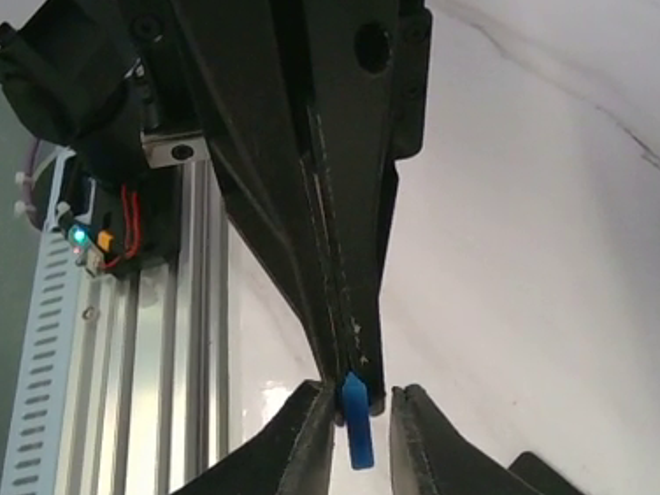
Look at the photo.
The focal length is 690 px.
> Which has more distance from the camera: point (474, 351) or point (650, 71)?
point (650, 71)
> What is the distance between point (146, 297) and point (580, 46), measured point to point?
34.7 centimeters
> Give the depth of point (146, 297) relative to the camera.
48.8 centimeters
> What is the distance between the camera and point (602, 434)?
32.9 centimeters
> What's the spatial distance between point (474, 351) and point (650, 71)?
22.5 centimeters
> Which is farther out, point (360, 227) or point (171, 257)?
point (171, 257)
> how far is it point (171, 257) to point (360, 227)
36.6 centimeters
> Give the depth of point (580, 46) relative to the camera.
47.9 centimeters
